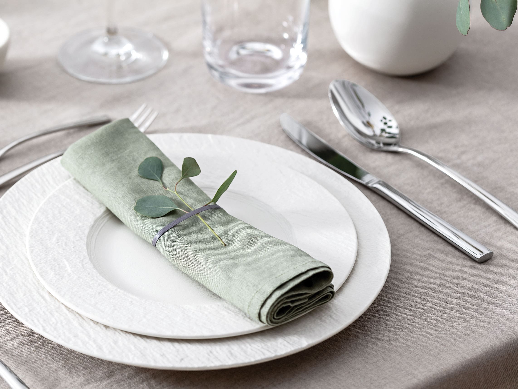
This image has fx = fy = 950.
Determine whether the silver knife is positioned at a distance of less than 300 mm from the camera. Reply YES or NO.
NO
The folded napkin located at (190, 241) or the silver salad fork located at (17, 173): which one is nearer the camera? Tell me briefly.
the folded napkin
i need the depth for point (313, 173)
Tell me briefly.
Roughly 729 mm.
